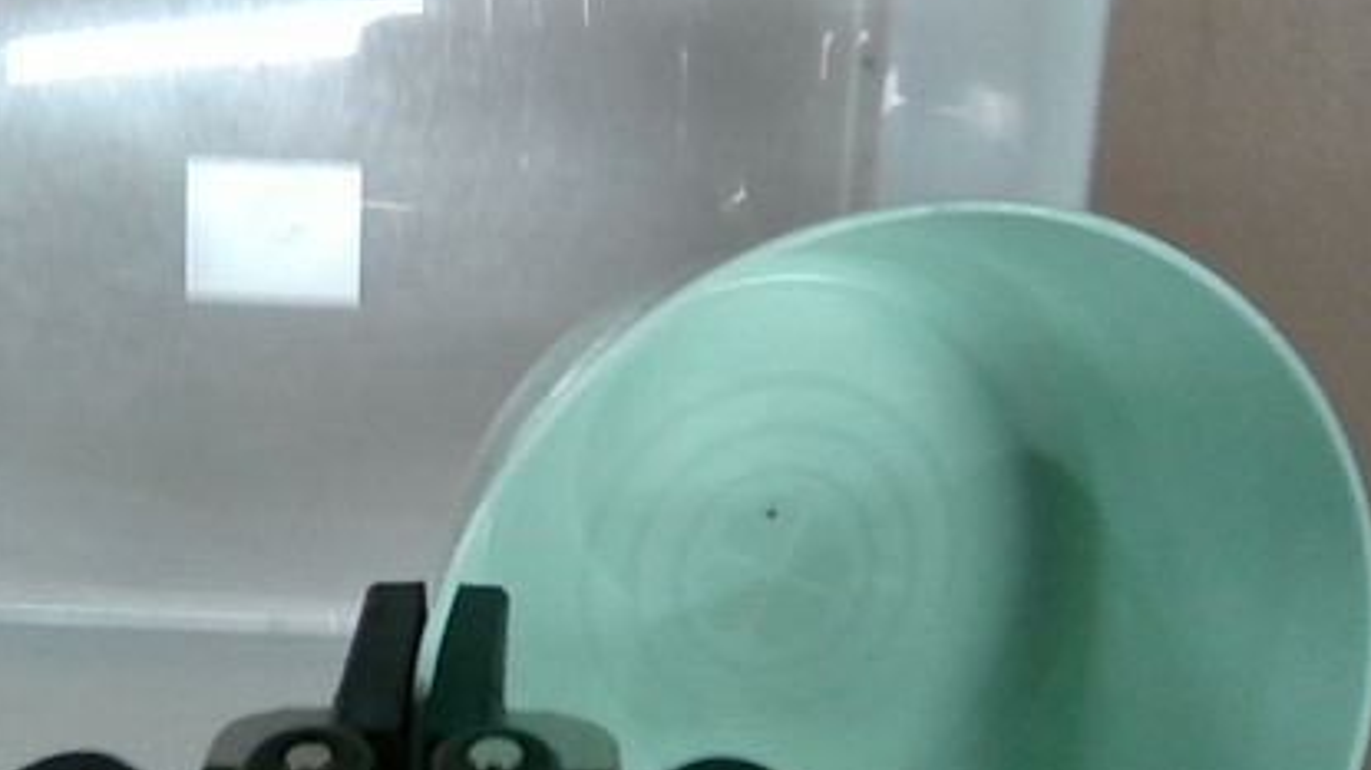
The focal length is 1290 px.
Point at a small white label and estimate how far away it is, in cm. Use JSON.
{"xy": [272, 226], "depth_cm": 33.2}
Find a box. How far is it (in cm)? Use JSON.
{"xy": [64, 77], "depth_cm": 32.6}
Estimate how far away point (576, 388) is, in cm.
13.2
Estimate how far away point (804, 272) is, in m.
0.185
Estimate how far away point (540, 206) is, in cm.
33.1
